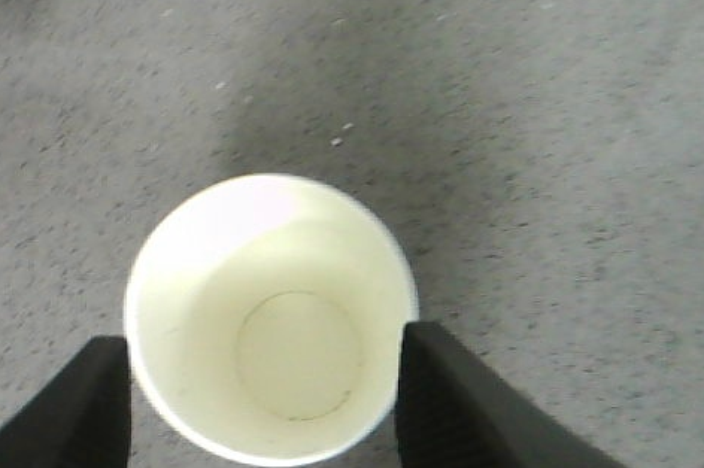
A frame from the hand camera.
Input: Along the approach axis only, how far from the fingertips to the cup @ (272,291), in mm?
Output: 197mm
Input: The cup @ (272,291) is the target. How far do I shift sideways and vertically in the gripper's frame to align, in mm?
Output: 9mm to the right, then 96mm down
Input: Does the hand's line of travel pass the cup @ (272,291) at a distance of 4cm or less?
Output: no
